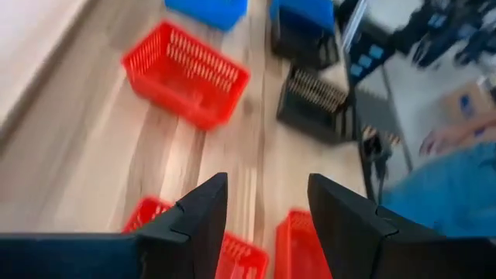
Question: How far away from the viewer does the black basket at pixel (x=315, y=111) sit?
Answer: 50.9 cm

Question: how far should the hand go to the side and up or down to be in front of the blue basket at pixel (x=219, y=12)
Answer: 6.7 cm left, 12.2 cm up

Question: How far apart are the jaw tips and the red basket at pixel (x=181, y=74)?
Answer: 34.1 cm

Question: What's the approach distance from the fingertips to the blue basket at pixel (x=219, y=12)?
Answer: 41.5 cm

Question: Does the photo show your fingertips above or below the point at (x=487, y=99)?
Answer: below

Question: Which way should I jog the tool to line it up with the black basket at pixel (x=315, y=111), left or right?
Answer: right

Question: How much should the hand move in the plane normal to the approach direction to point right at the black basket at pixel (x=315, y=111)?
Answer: 12.2 cm right, 5.9 cm down

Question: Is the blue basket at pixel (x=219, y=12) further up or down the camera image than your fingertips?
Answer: up

